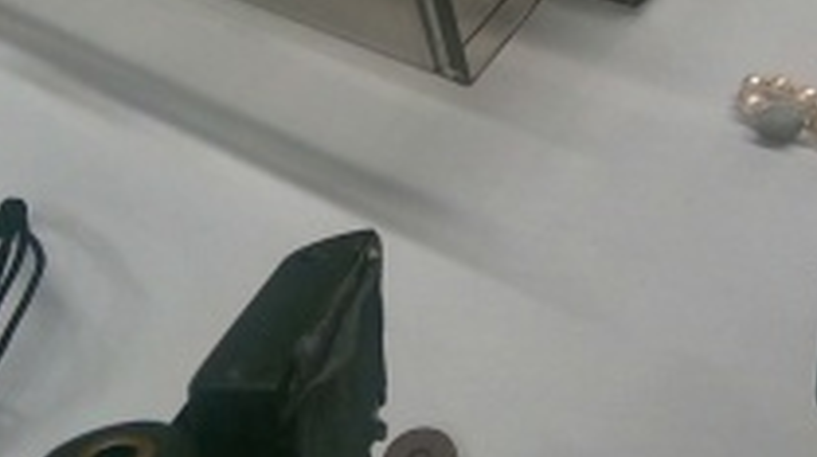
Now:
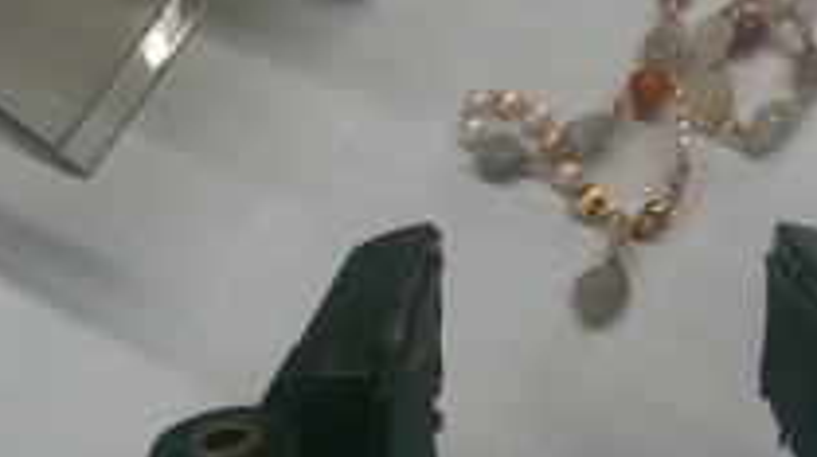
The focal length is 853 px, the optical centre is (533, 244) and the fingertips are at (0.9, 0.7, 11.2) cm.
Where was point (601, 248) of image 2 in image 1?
out of view
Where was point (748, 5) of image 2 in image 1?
out of view
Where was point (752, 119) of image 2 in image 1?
out of view
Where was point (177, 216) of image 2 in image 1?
[491, 165]
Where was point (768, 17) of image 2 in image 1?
out of view
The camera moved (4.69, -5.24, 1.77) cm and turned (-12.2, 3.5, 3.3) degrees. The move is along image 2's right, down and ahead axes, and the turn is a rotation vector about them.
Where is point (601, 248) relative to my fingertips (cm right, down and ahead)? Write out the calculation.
Same point in image 1: out of view, so can't triangulate
Depth ≈ 16.0 cm
Right of the camera = (x - centre x) × depth / focal length = (601 - 533) × 16.0 / 853 = 1.3 cm
Down from the camera = (y - centre y) × depth / focal length = (248 - 244) × 16.0 / 853 = 0.1 cm
Offset = (right, down, depth) - fingertips = (1.3, 0.1, 16.0) - (0.9, 0.7, 11.2) = (0.4, -0.6, 4.8) cm
Is that point where the fingertips would close? no
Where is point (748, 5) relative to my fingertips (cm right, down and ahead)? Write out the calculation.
Same point in image 1: out of view, so can't triangulate
Depth ≈ 16.9 cm
Right of the camera = (x - centre x) × depth / focal length = (748 - 533) × 16.9 / 853 = 4.3 cm
Down from the camera = (y - centre y) × depth / focal length = (5 - 244) × 16.9 / 853 = -4.7 cm
Offset = (right, down, depth) - fingertips = (4.3, -4.7, 16.9) - (0.9, 0.7, 11.2) = (3.4, -5.4, 5.7) cm
Is that point where the fingertips would close? no
